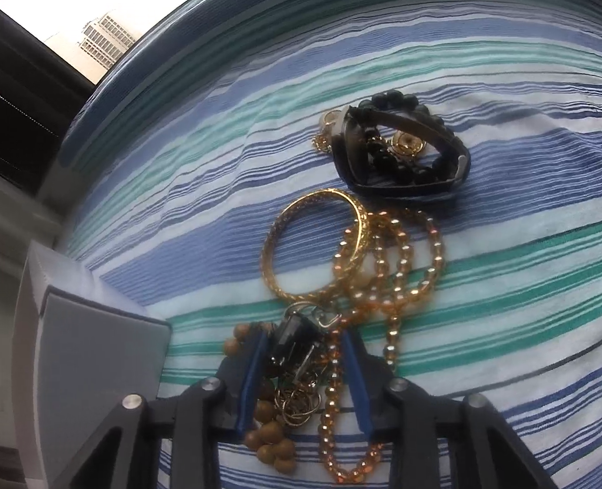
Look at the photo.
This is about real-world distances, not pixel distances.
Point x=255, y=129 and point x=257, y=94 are 6.4 cm apart.
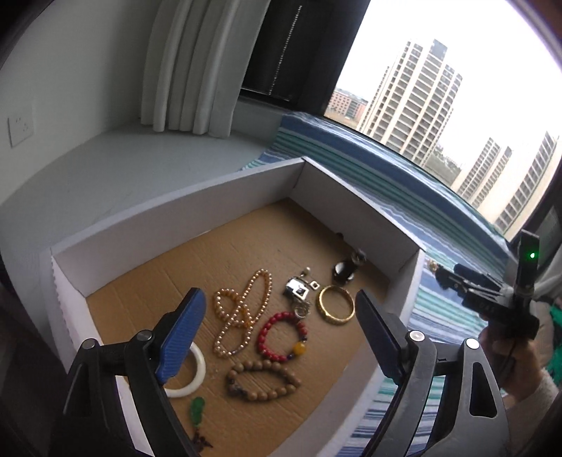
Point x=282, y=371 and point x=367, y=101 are 87.6 cm apart.
